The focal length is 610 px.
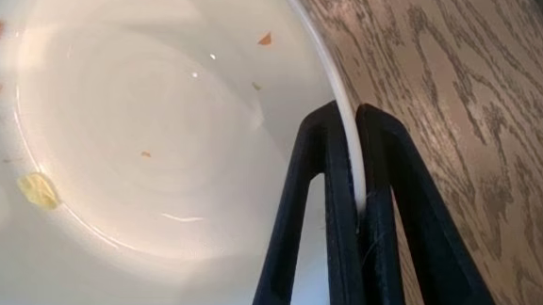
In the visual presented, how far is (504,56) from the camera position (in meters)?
0.614

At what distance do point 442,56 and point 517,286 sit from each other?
251 millimetres

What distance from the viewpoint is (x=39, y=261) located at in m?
0.181

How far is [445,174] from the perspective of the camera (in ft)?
2.020

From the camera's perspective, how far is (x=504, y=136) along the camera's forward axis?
615 mm

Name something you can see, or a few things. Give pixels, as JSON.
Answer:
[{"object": "dish", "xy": [74, 133]}]

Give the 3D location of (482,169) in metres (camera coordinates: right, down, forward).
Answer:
(0.217, 0.019, 0.616)

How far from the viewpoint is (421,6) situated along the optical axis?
0.617 meters

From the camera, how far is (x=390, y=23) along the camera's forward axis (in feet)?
2.029

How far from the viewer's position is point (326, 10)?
2.034 feet

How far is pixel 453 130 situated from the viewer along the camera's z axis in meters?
0.617

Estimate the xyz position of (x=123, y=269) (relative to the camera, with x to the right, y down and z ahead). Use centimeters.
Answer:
(-4.5, 3.6, 18.8)
